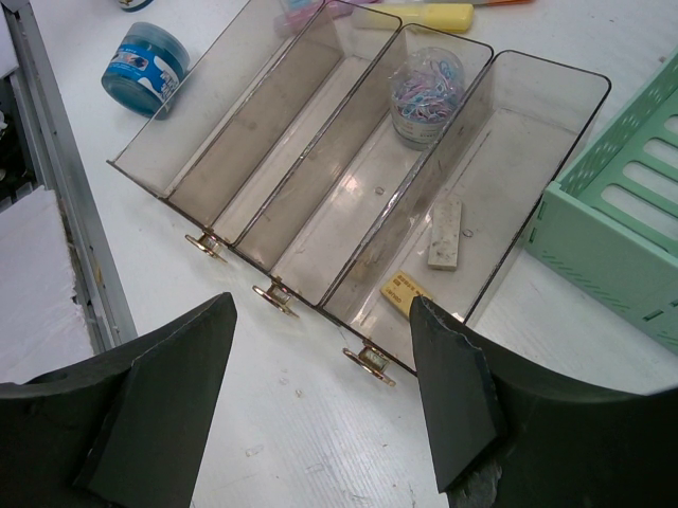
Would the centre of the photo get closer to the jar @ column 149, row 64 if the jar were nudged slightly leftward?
no

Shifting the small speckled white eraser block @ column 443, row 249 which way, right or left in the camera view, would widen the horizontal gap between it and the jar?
right

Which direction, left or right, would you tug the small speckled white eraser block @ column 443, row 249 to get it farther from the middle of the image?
right

